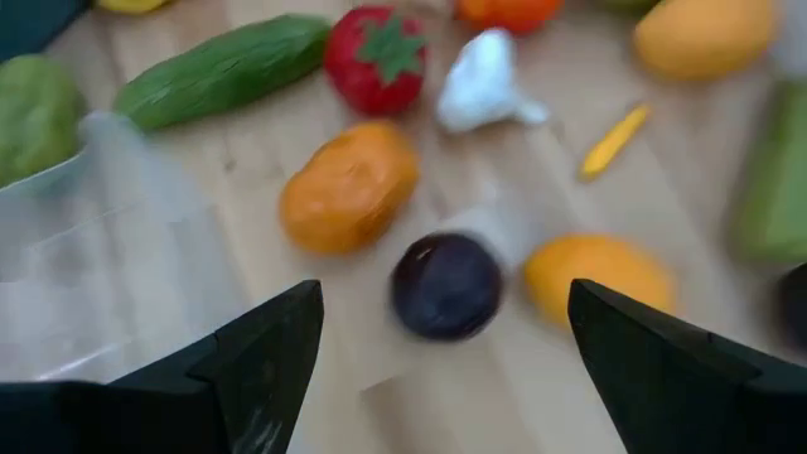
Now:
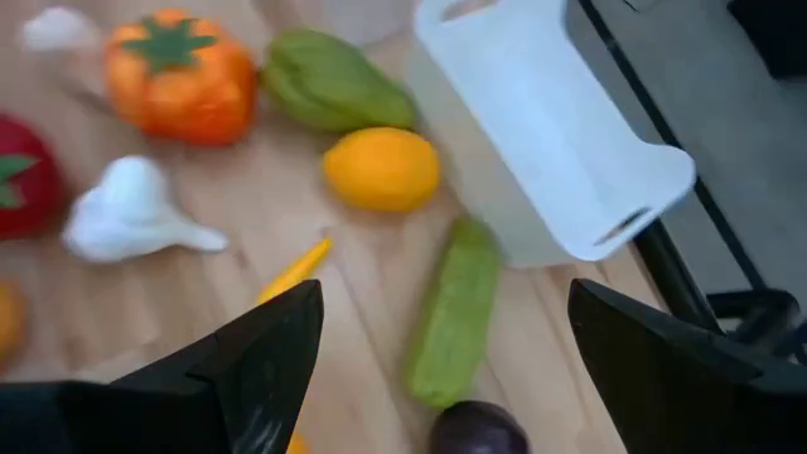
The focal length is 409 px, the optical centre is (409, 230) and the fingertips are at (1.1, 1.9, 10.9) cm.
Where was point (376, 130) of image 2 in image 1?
out of view
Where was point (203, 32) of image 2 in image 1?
out of view
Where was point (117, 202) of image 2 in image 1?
[488, 67]
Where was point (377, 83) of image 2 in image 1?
out of view
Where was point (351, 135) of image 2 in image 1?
[661, 3]
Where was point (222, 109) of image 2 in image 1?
out of view
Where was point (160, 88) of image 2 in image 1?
out of view
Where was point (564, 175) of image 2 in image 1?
out of view
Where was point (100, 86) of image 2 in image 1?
out of view
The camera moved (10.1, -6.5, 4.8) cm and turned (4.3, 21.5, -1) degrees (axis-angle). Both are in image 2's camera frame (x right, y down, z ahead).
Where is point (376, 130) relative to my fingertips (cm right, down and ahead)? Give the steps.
Same point in image 1: out of view, so can't triangulate
Depth by eye: about 26.4 cm
Right of the camera = (x - centre x) * depth / focal length = (376 - 409) * 26.4 / 409 = -2.1 cm
Down from the camera = (y - centre y) * depth / focal length = (130 - 230) * 26.4 / 409 = -6.5 cm
Offset = (right, down, depth) - fingertips = (-2.1, -6.5, 26.4) - (1.1, 1.9, 10.9) = (-3.2, -8.4, 15.5) cm
Would closing now pinch that exact spot? no
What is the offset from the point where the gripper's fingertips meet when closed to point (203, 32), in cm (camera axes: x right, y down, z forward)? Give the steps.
Same point in image 1: out of view, so can't triangulate
Depth by eye: about 23.0 cm
Right of the camera: about -11.7 cm
Down from the camera: about -11.3 cm
Offset = (right, down, depth) - fingertips = (-11.7, -11.3, 23.0) - (1.1, 1.9, 10.9) = (-12.8, -13.2, 12.1) cm
Would closing now pinch that exact spot? no
